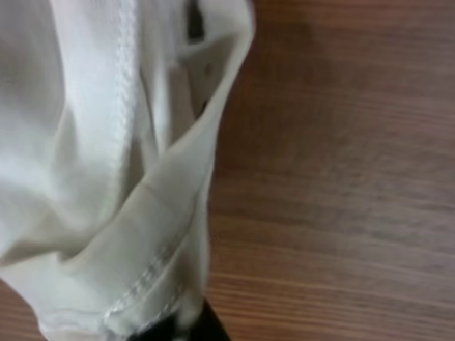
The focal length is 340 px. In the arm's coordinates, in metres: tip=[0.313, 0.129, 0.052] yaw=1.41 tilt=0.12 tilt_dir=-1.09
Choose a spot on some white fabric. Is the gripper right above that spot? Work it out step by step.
White fabric: at (34, 95)
Going straight down, the gripper lands at: (198, 195)
Gap right in the picture ≈ -0.069 m
Gap up in the picture ≈ 0.040 m
Picture right, in the arm's axes = (cos(yaw), sin(yaw)) = (cos(1.41), sin(1.41)) = (0.160, 0.987)
Picture up, in the arm's axes = (-sin(yaw), cos(yaw)) = (-0.987, 0.160)
Move = gap right × picture right + gap up × picture up = -0.069 × (0.160, 0.987) + 0.040 × (-0.987, 0.160) = (-0.051, -0.062) m
Target = tip + move = (0.313, 0.129) + (-0.051, -0.062) = (0.262, 0.067) m
Length of the move = √((-0.051)² + (-0.062)²) = 0.080 m
Lined up (within 0.02 m)? 0.080 ≥ 0.02, so no
